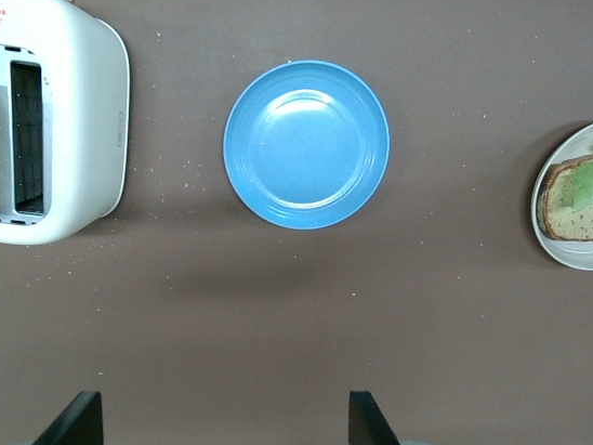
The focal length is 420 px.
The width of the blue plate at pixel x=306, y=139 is 0.20 m.
